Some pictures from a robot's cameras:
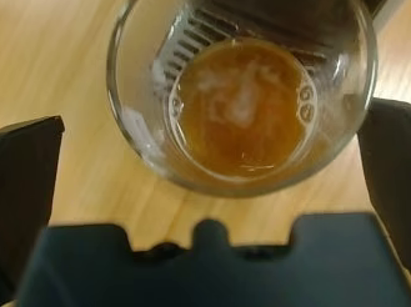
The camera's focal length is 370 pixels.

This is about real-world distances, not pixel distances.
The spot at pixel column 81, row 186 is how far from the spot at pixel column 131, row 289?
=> Somewhere around 176 mm.
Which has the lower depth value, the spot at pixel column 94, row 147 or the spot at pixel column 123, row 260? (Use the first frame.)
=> That would be the spot at pixel column 123, row 260.
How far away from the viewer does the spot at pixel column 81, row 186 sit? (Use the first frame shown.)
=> About 214 mm from the camera.
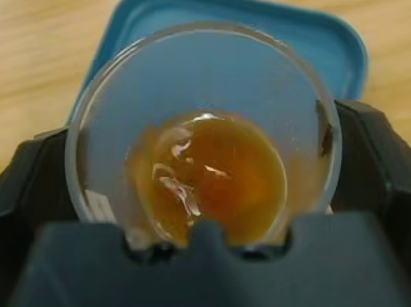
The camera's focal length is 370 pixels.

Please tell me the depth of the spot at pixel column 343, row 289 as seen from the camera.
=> I'd estimate 49 mm.
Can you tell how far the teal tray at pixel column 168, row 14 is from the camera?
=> Its depth is about 265 mm.
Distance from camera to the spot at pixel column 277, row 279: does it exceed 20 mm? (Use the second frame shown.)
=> Yes
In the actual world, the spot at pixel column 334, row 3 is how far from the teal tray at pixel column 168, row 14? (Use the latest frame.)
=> It's about 114 mm.
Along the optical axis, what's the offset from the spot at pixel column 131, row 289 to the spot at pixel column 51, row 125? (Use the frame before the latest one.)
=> Looks like 63 mm.
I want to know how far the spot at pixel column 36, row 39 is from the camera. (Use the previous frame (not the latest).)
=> About 227 mm from the camera.
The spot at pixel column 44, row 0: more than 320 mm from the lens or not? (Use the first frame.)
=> No
